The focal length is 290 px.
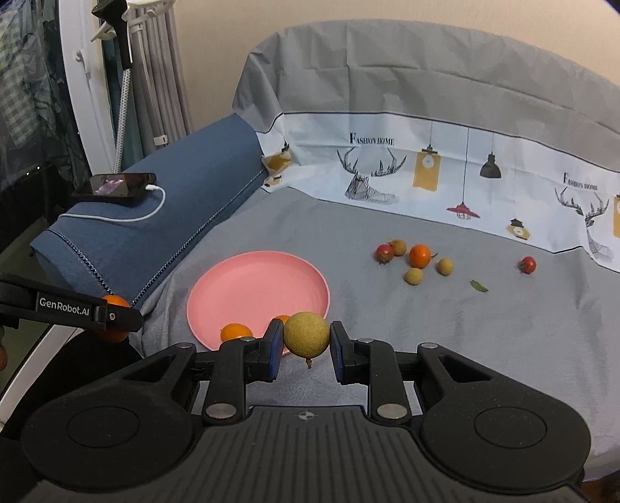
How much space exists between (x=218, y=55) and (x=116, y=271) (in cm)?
93.1

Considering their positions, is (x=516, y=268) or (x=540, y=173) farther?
(x=540, y=173)

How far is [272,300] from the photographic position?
1.368 feet

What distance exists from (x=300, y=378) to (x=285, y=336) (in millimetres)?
221

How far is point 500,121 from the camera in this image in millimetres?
552

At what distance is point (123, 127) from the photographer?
26.84 inches

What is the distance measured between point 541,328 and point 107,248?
648 millimetres

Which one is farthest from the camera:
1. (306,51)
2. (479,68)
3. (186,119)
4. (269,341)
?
(186,119)

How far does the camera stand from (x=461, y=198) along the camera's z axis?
616 mm

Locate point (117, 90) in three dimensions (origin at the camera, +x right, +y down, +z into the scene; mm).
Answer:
(-653, -582, 711)

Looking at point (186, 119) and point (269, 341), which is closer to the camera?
point (269, 341)

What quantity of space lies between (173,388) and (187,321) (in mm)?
343

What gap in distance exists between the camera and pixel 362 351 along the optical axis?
4.06 inches

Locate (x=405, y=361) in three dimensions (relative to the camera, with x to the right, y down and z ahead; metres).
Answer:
(0.034, 0.035, 0.092)

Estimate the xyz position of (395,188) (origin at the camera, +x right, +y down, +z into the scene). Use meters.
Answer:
(0.211, -0.172, 0.664)

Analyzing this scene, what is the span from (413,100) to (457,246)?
0.386m

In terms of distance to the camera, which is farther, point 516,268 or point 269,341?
point 516,268

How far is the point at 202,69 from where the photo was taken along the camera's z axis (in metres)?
0.904

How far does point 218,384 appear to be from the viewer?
0.225 ft

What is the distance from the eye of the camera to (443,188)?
0.642 m

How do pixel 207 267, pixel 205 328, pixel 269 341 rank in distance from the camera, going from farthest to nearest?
1. pixel 207 267
2. pixel 205 328
3. pixel 269 341

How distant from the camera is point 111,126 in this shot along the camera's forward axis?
2.867 ft

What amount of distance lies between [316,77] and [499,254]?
1.998ft
